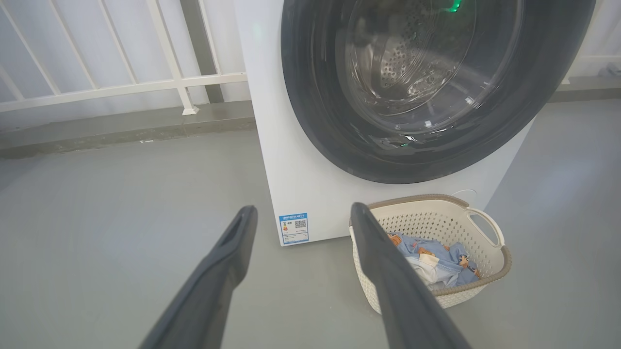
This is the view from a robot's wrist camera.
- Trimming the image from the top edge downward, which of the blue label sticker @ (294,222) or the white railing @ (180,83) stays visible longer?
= the blue label sticker
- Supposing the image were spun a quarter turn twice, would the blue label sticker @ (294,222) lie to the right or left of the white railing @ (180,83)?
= left
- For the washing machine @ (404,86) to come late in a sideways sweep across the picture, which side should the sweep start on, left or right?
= left
